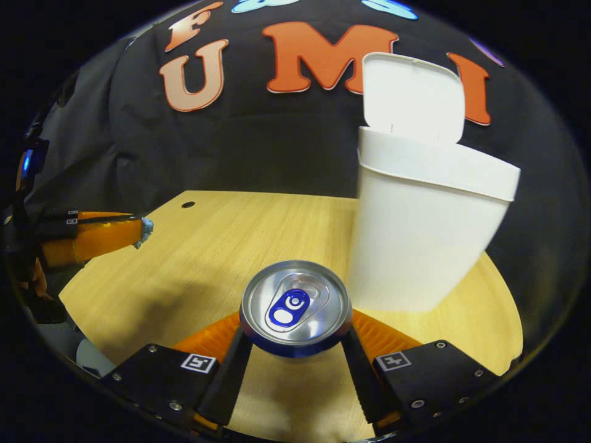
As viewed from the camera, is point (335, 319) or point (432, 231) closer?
point (335, 319)

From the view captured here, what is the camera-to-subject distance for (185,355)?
0.060 meters

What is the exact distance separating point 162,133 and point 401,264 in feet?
2.664

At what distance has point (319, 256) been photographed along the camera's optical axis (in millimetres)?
402

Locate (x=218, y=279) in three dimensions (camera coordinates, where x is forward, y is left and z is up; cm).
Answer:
(34.2, 14.7, -12.4)

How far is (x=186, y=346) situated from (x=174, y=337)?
0.754 feet

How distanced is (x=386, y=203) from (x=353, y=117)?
1.334 feet

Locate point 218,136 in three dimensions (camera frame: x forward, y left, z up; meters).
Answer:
(0.578, 0.257, 0.330)

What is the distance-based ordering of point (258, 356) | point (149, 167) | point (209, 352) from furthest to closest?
point (149, 167) → point (258, 356) → point (209, 352)

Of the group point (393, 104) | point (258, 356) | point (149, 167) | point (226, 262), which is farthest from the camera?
point (149, 167)

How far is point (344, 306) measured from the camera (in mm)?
99

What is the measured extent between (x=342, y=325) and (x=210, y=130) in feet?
2.313

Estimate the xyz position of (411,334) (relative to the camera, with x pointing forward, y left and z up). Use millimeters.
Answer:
(216, -179, -193)

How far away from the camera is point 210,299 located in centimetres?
29.5

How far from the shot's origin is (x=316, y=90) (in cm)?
41.7

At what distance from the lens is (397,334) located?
88mm

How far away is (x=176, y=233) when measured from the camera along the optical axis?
48.0cm

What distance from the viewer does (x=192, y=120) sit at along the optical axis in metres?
0.538

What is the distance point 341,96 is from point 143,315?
0.719 metres

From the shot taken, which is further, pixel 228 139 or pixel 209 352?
pixel 228 139

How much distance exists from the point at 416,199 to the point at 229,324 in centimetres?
20.8

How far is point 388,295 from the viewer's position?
0.260 meters
